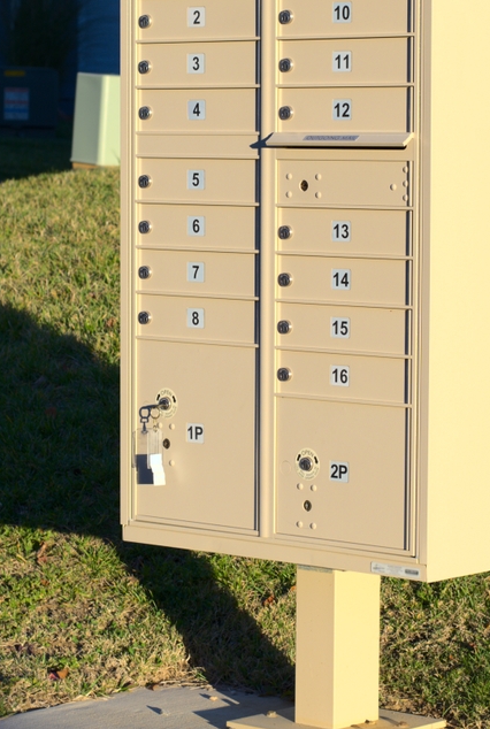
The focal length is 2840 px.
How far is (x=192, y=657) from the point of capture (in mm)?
9708

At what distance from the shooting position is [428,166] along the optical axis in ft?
24.6

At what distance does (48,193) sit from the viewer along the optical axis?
18.1 meters

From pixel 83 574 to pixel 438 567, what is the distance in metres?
2.94

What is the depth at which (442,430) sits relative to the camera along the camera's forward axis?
7.67 metres

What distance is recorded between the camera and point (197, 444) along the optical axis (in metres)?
8.40

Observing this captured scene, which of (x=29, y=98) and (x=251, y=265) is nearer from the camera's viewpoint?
(x=251, y=265)

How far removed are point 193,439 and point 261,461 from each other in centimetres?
35

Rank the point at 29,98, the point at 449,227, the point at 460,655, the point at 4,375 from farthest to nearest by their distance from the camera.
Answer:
the point at 29,98, the point at 4,375, the point at 460,655, the point at 449,227

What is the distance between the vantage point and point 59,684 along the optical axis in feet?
30.3

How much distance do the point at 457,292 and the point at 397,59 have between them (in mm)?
663

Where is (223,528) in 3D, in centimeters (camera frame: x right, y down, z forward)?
(-6, 48, 830)

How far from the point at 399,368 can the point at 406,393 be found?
0.07 m

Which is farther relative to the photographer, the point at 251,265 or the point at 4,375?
the point at 4,375

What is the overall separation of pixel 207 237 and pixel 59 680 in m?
1.81

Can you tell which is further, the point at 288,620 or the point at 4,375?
the point at 4,375

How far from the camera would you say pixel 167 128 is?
8319 mm

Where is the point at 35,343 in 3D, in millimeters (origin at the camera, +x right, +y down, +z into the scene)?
(-980, -99, 13262)

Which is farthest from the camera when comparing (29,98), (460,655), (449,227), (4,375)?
(29,98)

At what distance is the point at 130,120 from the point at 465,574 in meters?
1.71

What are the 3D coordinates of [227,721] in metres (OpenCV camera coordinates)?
(-0.05, 1.08, 8.61)

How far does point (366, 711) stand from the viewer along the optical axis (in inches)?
332

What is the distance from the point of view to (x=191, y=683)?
9.50m
